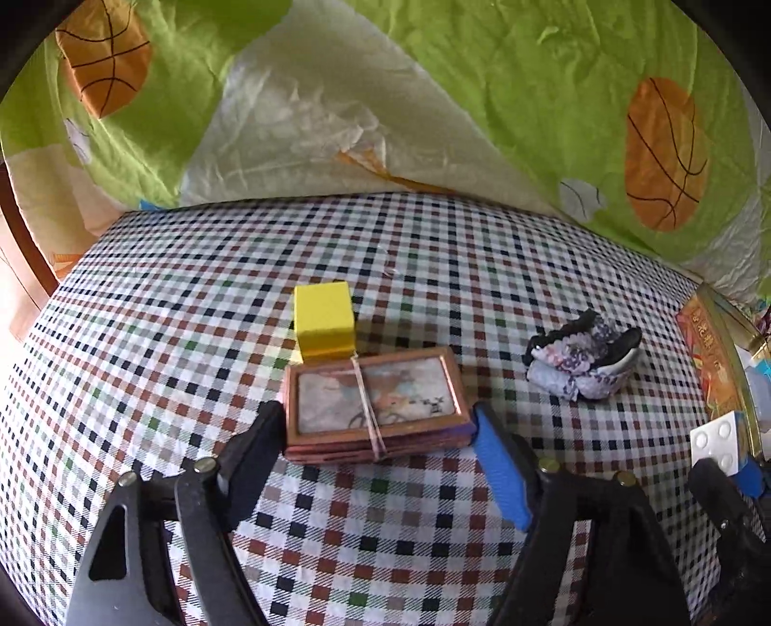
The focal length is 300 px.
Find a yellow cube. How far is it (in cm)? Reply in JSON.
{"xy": [325, 329], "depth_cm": 11.7}
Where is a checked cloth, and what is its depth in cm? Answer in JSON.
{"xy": [153, 355], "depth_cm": 13.2}
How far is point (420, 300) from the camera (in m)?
0.168
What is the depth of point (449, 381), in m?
0.115
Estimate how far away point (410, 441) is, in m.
0.103
